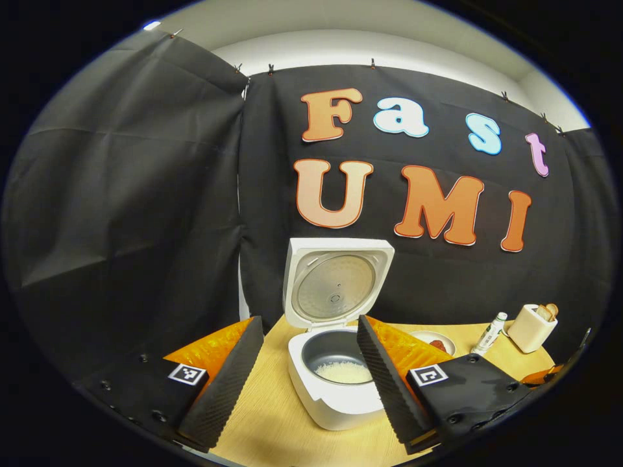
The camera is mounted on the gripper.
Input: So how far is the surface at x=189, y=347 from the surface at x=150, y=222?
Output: Measured in 3D, the distance from the surface at x=189, y=347 to the surface at x=150, y=222 is 611 millimeters.
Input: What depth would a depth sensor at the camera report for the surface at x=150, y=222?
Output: Measured from the camera, the surface at x=150, y=222 is 504 millimeters away.
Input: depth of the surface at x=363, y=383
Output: As far as I can tell, the surface at x=363, y=383 is 286 millimeters from the camera.
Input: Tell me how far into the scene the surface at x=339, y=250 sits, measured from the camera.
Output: From the lens, the surface at x=339, y=250 is about 358 millimeters away.
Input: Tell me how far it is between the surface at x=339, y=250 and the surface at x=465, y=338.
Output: As the crow flies, the surface at x=339, y=250 to the surface at x=465, y=338 is 710 millimeters.
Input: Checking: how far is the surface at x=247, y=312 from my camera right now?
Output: From the viewpoint of this photo, the surface at x=247, y=312 is 1012 millimeters away.
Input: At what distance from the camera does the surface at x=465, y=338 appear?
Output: The camera is separated from the surface at x=465, y=338 by 527 millimeters.
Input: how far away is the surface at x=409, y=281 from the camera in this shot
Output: In this image, the depth of the surface at x=409, y=281 is roughly 760 millimeters.
